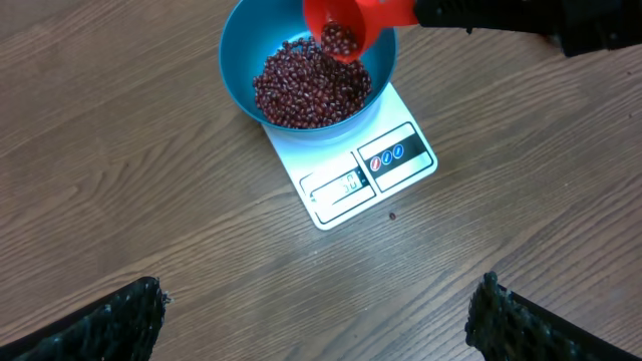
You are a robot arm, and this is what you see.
pixel of the red scoop ... [345, 28]
the blue bowl distance from lens ... 0.355 m.
the white scale depth from viewpoint ... 0.360 m.
distance camera to the spot at pixel [275, 96] ... 0.342 m.
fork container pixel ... No fork container visible.
estimated depth of the spot at pixel [494, 244] ... 0.352 m.
